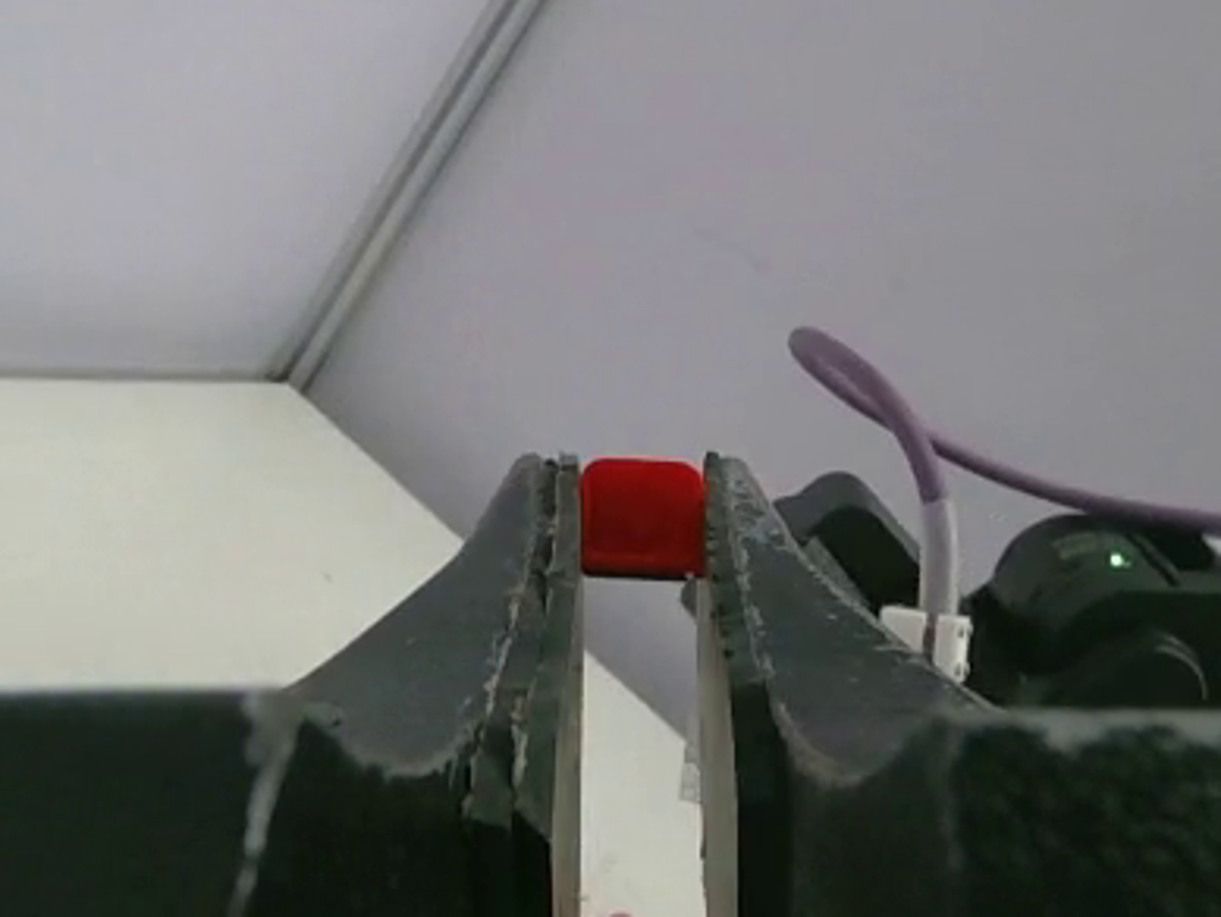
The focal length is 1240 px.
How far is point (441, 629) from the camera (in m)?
0.091
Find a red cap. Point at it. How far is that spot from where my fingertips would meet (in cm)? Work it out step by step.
Where the fingertips would meet: pixel (648, 485), depth: about 14.9 cm
Red cap: pixel (641, 504), depth: about 13.1 cm
Forward = object depth - fingertip depth = 13.1 - 14.9 = -1.8 cm
Right of the fingertips: about -0.1 cm
Down from the fingertips: about 0.0 cm
Total distance = sqrt(forward^2 + right^2 + down^2) = sqrt((-1.8)^2 + (-0.1)^2 + 0.0^2) = 1.8 cm
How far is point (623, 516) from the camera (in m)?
0.131
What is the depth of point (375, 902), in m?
0.050
